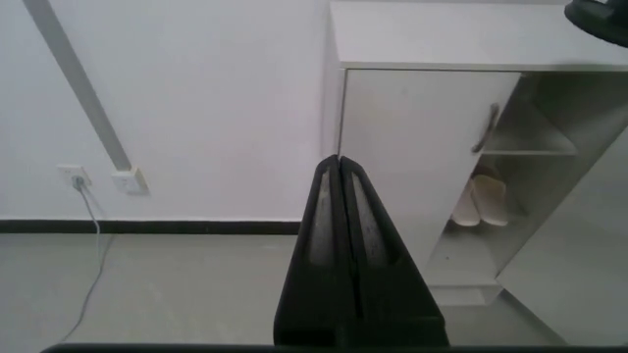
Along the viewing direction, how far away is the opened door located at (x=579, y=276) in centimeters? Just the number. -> 77.4
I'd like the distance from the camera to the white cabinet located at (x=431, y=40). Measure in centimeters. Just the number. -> 51.7
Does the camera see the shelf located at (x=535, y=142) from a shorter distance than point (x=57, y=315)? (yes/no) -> yes
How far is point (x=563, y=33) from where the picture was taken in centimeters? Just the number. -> 55.5
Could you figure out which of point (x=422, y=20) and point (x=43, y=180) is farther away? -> point (x=43, y=180)
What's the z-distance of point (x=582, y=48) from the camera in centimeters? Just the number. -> 52.2
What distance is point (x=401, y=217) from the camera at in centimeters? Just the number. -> 73.1
